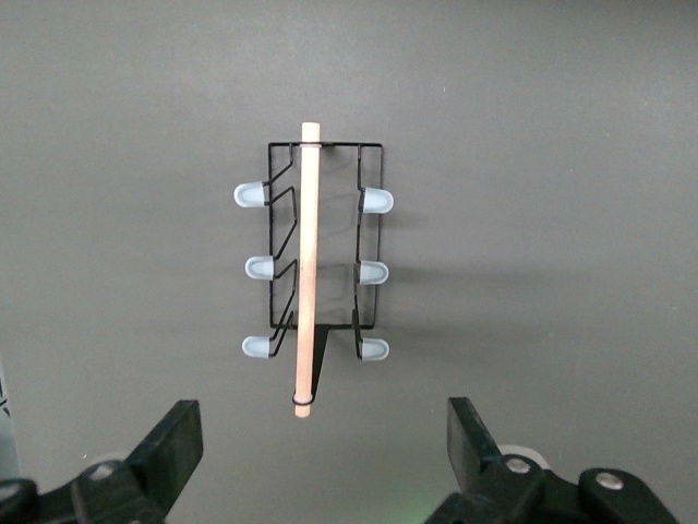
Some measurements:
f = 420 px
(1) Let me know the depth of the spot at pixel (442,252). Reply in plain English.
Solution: Close to 516 mm.
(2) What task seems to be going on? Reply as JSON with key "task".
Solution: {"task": "handling a wire rack, or hanging things on it"}
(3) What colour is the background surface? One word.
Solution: Grey
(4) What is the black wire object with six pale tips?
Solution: A wire rack or holder
